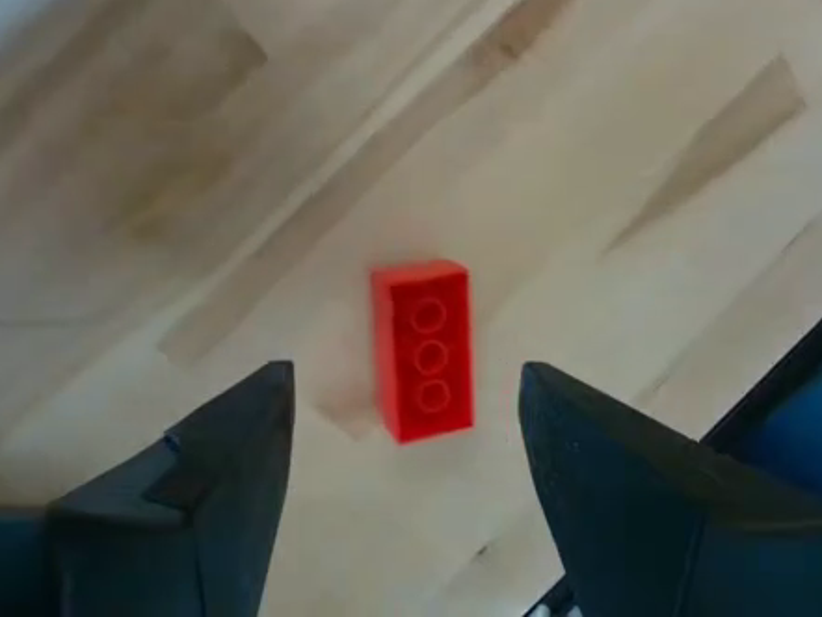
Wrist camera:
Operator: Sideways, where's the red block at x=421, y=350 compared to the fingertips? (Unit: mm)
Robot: I'd say 12 millimetres to the right.
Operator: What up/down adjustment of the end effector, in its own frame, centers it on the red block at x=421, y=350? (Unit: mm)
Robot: The gripper should go 44 millimetres down.
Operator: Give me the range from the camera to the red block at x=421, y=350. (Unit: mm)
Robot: The red block at x=421, y=350 sits about 228 millimetres away.
